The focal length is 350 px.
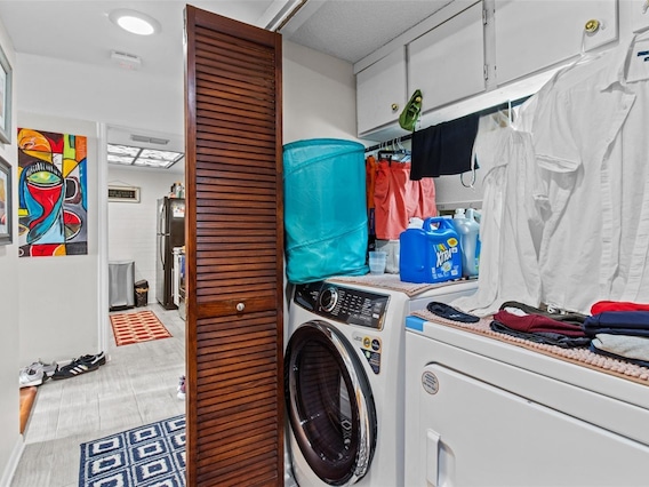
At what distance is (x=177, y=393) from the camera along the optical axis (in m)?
2.88

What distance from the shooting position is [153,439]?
230cm

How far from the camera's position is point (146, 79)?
9.70ft

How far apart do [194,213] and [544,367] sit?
1.36 m

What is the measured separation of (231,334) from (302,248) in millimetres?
515

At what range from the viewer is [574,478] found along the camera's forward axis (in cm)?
71

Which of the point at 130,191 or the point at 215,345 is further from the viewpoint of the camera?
the point at 130,191

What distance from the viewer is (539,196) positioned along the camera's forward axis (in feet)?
4.03

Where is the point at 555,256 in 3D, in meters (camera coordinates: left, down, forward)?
(-0.83, 0.05, 1.23)

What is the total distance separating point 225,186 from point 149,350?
322 cm

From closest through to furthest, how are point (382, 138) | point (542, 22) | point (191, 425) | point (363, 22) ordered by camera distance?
point (542, 22)
point (191, 425)
point (363, 22)
point (382, 138)

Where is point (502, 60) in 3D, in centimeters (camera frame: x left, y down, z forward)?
(-73, -76, 142)

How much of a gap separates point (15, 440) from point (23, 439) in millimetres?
216

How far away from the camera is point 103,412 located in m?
2.68

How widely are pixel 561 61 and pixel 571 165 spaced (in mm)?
411

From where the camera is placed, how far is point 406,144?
2.21m

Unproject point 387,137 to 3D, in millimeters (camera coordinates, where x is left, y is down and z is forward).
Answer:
(-414, -685, 2270)

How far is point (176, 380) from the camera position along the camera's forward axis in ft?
10.5

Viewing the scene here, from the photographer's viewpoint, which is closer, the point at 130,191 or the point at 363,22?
the point at 363,22

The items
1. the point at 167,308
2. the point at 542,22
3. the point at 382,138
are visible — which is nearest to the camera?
the point at 542,22

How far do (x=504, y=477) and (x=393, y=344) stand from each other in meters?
0.48

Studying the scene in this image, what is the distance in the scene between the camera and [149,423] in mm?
2498

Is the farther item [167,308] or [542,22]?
[167,308]
